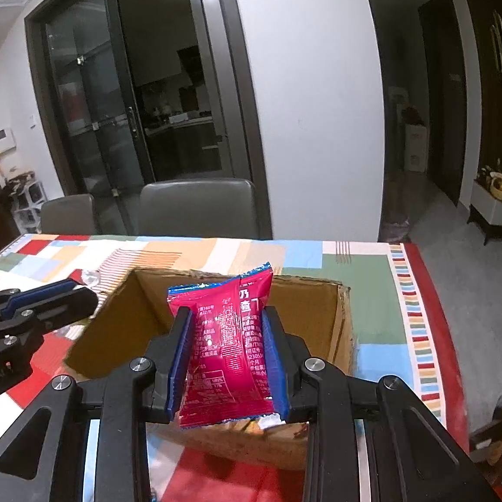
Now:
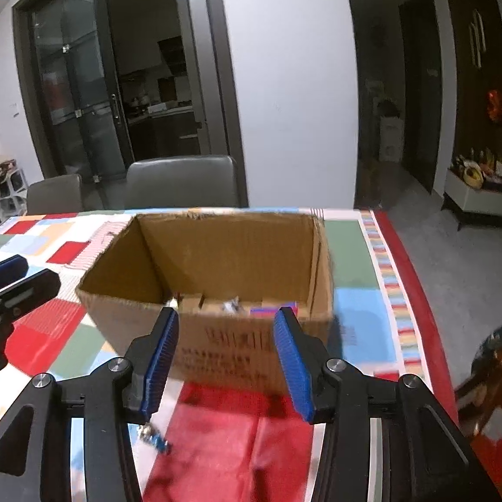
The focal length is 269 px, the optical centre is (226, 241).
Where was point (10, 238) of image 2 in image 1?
[22, 258]
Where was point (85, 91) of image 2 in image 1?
[102, 103]
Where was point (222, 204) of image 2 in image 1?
[239, 232]
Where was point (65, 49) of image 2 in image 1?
[79, 61]
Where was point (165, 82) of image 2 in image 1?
[186, 92]
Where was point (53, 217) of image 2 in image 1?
[65, 238]
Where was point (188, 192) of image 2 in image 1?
[204, 218]
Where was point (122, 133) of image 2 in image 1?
[140, 147]
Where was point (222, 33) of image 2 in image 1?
[240, 41]
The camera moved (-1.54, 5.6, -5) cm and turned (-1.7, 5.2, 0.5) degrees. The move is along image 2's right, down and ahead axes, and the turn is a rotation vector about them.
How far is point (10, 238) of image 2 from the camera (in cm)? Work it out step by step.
In image 1: (22, 258)
Lens distortion: too large to triangulate
Estimated depth ≈ 73.6 cm
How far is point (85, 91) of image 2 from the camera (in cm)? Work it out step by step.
In image 1: (102, 103)
Lens distortion: too large to triangulate
Estimated depth ≈ 138.2 cm
